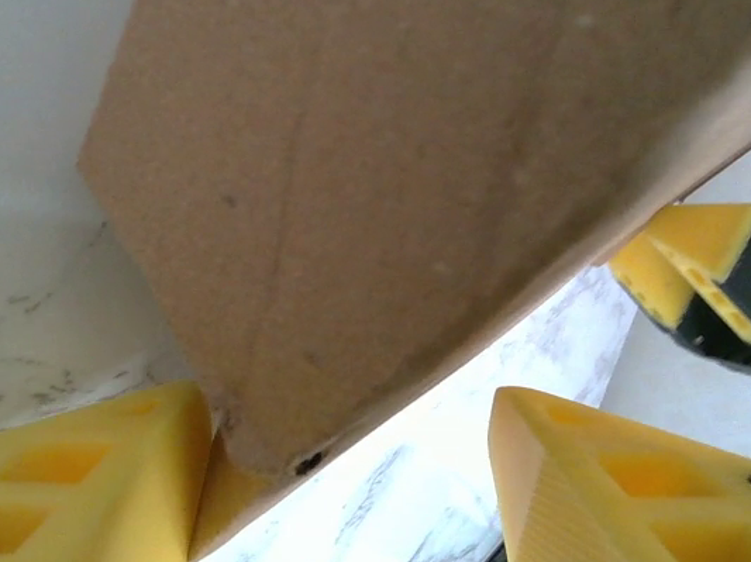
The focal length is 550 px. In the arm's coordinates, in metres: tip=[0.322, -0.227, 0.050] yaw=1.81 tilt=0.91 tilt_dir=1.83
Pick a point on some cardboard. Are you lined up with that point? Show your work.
Cardboard: at (379, 120)
Where the gripper would land if it went straight down: (213, 328)
Offset right in the image ≈ -0.002 m
Offset up in the image ≈ 0.053 m
Image right, in the arm's axes = (cos(yaw), sin(yaw)) = (cos(1.81), sin(1.81)) = (-0.237, 0.972)
Image up, in the arm's axes = (-sin(yaw), cos(yaw)) = (-0.972, -0.237)
Move = offset right × image right + offset up × image up = -0.002 × (-0.237, 0.972) + 0.053 × (-0.972, -0.237) = (-0.051, -0.015) m
Goal = tip + move = (0.322, -0.227) + (-0.051, -0.015) = (0.271, -0.242) m
Length of the move = √((-0.051)² + (-0.015)²) = 0.053 m
Lined up (within 0.02 m)? 0.053 ≥ 0.02, so no
